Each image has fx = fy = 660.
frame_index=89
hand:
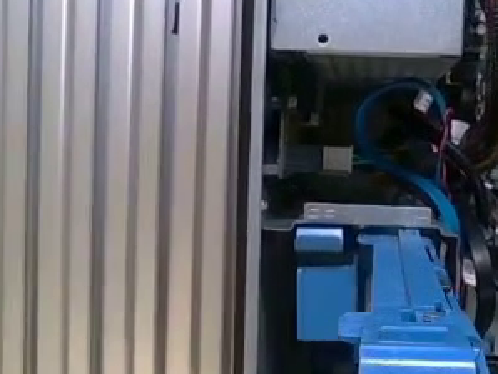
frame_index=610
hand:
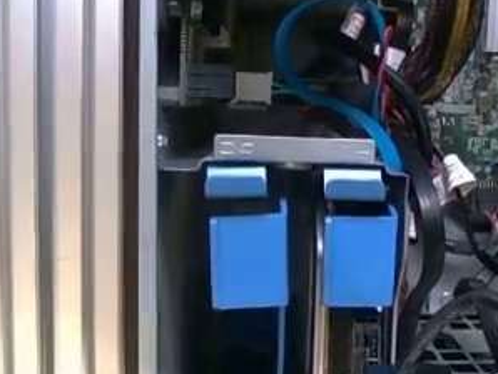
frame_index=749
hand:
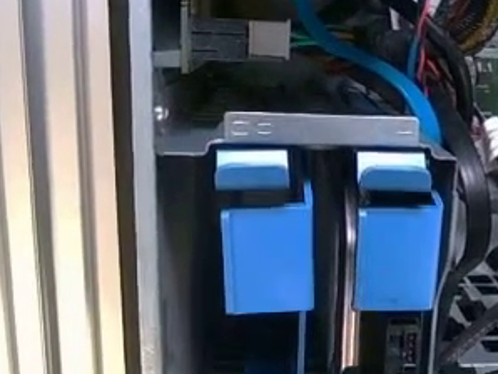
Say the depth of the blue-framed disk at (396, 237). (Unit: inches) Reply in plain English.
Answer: It's roughly 6.0 in from the lens.
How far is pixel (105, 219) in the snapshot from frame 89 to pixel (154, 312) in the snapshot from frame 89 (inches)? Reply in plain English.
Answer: Estimated: 2.4 in.
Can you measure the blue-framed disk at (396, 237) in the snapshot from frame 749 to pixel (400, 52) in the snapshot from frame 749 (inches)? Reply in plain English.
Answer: About 2.8 in apart.
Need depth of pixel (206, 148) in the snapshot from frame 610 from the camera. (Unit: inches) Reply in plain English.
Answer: Depth: 8.4 in.
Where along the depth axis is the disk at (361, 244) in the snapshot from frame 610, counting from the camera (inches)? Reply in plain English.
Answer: It's roughly 7.1 in from the lens.
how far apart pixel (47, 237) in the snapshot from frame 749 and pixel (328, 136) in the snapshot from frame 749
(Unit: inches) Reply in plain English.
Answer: ~8.1 in
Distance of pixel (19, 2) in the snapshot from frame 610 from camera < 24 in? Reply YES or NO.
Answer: YES
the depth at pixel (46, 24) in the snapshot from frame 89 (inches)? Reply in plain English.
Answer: 15.8 in.
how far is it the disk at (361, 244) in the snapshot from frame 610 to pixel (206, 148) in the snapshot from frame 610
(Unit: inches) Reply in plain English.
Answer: 2.4 in or so.
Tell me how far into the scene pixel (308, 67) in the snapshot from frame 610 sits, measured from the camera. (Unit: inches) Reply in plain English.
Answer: Depth: 10.0 in.
